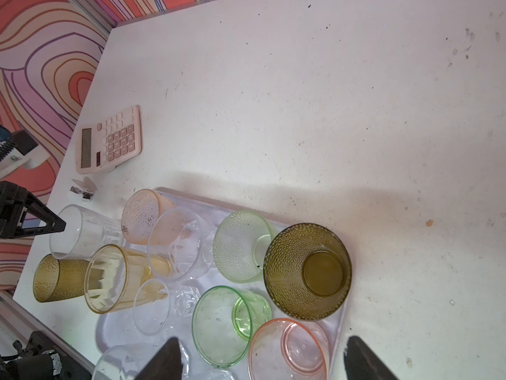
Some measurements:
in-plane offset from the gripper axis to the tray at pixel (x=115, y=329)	left 243 mm, then down 262 mm
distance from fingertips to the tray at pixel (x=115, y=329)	421 mm
